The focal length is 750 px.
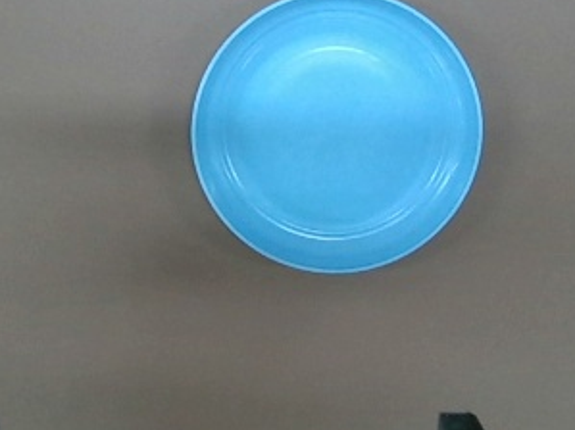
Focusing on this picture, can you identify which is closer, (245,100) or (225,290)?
(245,100)

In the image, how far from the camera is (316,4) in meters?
0.486

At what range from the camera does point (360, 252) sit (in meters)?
0.539

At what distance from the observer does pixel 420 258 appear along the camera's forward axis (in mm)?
557

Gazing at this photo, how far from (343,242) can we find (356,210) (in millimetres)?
25

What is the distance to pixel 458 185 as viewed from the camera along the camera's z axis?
0.520m

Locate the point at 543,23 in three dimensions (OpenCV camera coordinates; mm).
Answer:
(177, -133, 509)

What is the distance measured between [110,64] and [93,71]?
1.3 centimetres

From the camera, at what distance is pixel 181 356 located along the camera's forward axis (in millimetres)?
576

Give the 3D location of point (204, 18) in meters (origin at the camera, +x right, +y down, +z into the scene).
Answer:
(-0.057, -0.136, 0.503)

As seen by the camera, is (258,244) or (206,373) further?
(206,373)

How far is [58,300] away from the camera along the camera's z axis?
1.841 feet

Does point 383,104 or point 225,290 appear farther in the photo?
point 225,290

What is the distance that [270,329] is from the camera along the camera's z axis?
0.571m

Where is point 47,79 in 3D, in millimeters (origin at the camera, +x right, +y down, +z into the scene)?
(-169, -95, 513)

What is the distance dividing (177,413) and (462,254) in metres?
0.250

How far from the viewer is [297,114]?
51.7 centimetres

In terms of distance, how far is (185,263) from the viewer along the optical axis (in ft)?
1.820

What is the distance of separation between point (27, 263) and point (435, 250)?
301 mm

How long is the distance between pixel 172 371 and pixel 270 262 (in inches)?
4.58

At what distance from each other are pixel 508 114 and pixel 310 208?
15.5 cm
